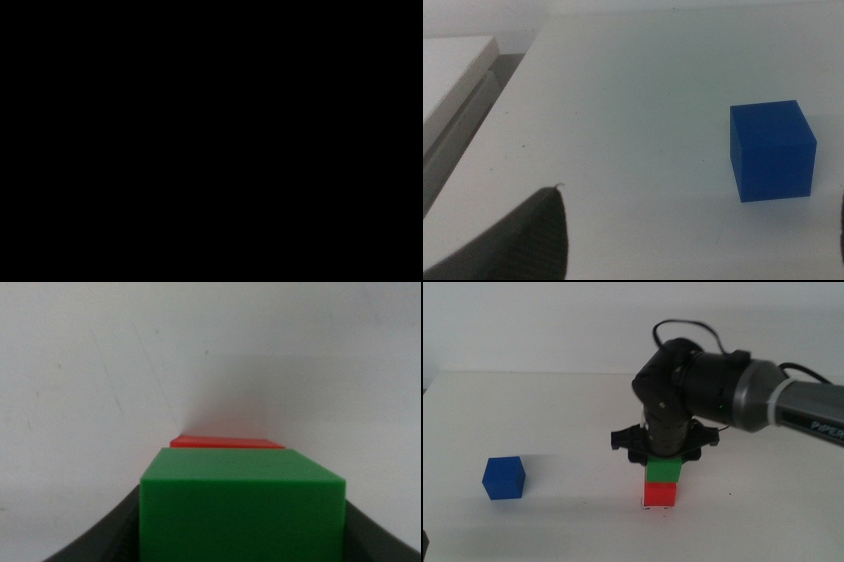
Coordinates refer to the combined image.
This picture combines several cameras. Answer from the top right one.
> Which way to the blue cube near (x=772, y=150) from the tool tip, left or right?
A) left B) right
B
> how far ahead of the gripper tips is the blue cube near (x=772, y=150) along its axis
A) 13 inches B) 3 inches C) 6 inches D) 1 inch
C
